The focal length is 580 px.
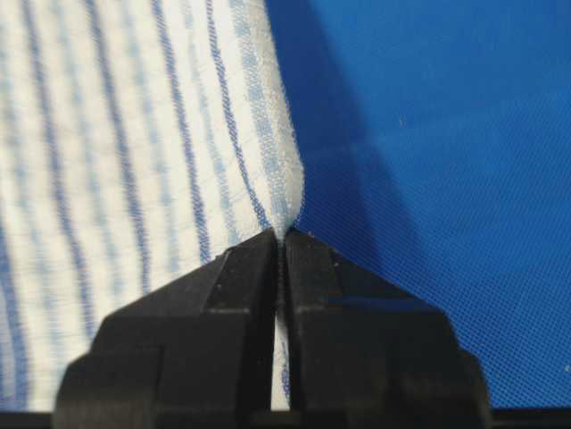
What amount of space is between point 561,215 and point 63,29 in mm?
196

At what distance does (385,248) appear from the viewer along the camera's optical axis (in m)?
0.202

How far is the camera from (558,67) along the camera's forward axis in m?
0.211

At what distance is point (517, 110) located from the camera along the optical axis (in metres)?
0.209

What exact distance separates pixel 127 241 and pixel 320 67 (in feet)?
0.316

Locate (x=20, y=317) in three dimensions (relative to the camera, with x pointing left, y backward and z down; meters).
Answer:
(0.092, -0.204, 0.033)

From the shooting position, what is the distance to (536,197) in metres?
0.202

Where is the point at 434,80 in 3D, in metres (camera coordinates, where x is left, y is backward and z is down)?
(-0.056, -0.214, -0.052)

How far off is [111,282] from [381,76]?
12.4 centimetres

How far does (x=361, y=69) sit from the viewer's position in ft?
0.714

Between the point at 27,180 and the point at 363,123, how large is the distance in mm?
126

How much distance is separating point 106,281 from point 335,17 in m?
0.130

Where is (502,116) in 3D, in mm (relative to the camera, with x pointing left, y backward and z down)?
(-80, -209, -38)

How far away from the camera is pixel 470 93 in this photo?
0.212 metres

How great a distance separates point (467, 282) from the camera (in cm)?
19.8

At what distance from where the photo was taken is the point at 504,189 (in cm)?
20.3

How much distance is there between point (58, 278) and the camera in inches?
8.12

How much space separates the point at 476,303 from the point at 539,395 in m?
0.034
